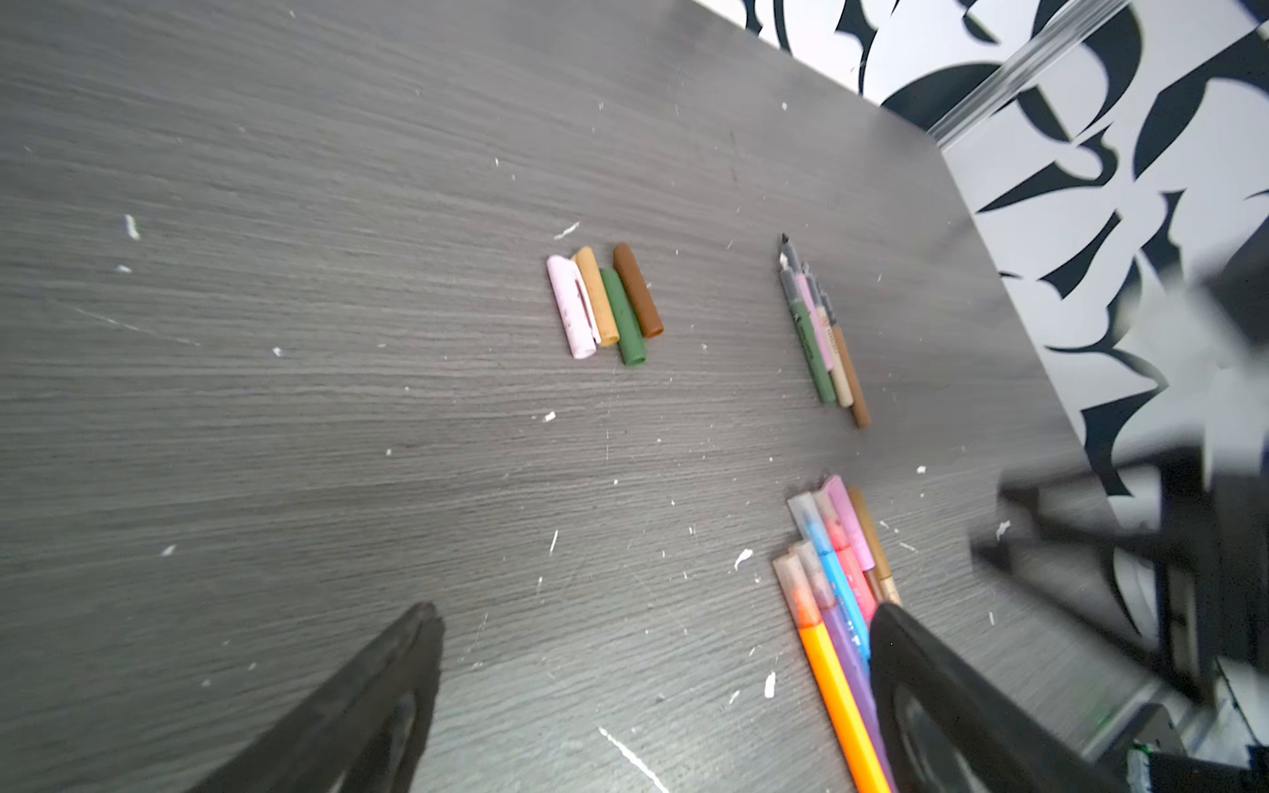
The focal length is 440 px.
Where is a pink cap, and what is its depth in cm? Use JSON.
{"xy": [562, 268], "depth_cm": 25.7}
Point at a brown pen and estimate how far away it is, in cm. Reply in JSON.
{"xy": [852, 491], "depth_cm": 31.1}
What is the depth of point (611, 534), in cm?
22.5
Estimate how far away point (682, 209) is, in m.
0.347
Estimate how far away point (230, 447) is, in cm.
16.6
